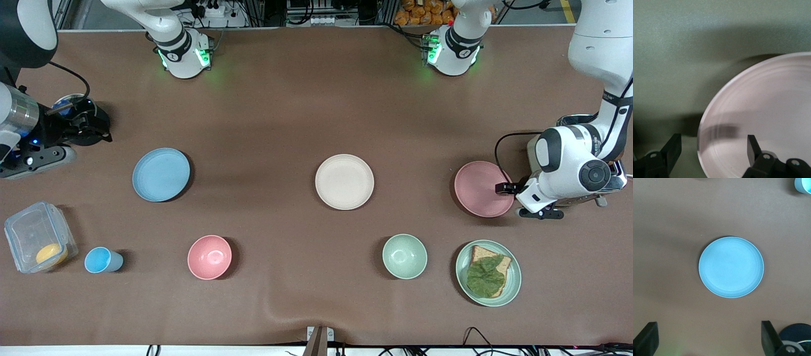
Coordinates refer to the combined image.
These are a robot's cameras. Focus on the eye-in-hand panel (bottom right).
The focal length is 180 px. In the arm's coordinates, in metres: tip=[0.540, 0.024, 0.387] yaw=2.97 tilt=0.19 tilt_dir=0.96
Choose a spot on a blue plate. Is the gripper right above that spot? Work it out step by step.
Blue plate: pixel (730, 267)
Where the gripper would land: (727, 243)
Offset right in the picture ≈ 0.013 m
Offset up in the picture ≈ -0.076 m
Picture right, in the arm's axes = (cos(yaw), sin(yaw)) = (cos(2.97), sin(2.97)) = (-0.985, 0.171)
Picture up, in the arm's axes = (-sin(yaw), cos(yaw)) = (-0.171, -0.985)
Move = offset right × picture right + offset up × picture up = 0.013 × (-0.985, 0.171) + (-0.076) × (-0.171, -0.985) = (0.000, 0.077) m
Goal = tip + move = (0.540, 0.024) + (0.000, 0.077) = (0.540, 0.101) m
Distance to move = √(0.000² + 0.077²) = 0.077 m
Lined up (within 0.02 m)? 0.077 ≥ 0.02, so no
